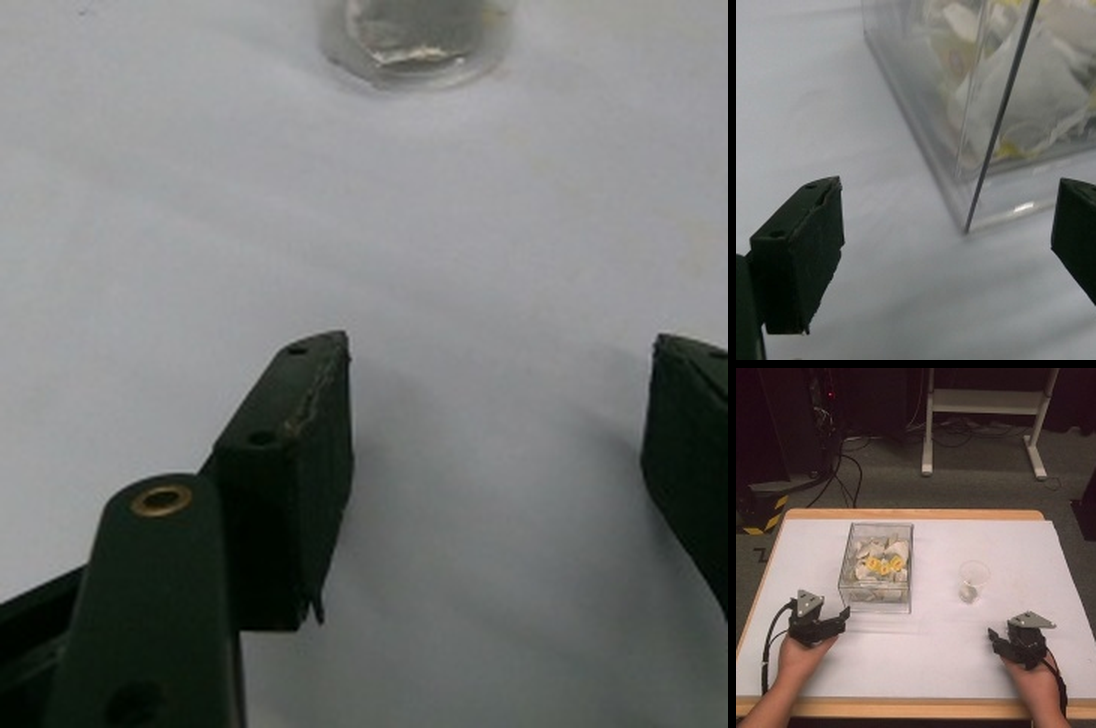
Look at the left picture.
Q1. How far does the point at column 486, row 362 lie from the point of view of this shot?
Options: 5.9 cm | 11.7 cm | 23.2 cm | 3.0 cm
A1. 11.7 cm

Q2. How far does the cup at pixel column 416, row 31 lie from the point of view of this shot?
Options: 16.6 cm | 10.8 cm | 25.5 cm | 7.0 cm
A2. 16.6 cm

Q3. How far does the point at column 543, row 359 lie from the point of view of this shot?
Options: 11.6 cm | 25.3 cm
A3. 11.6 cm

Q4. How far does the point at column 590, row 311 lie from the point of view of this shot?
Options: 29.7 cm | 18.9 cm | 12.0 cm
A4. 12.0 cm

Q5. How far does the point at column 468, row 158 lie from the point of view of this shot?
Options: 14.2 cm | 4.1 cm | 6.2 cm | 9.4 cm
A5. 14.2 cm

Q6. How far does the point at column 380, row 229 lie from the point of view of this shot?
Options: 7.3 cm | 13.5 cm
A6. 13.5 cm

